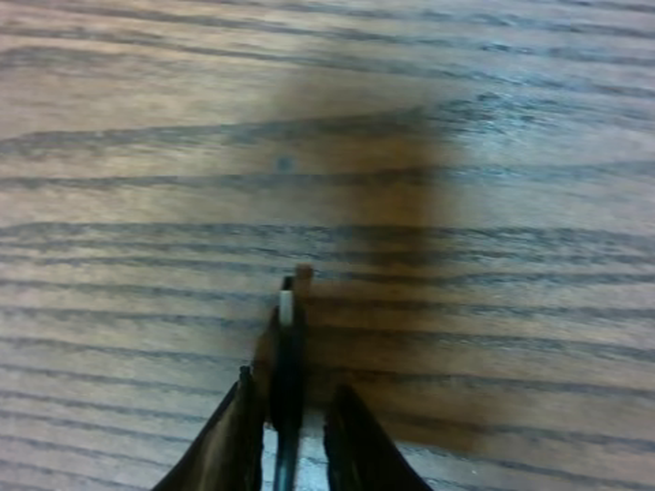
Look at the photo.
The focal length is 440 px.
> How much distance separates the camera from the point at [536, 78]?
8.4 cm.
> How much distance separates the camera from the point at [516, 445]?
9.5 cm.
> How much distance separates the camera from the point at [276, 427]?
10.0 cm.
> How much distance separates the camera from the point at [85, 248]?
10.1 cm.
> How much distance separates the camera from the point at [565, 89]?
8.4 cm.
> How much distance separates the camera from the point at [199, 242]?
9.7 cm.
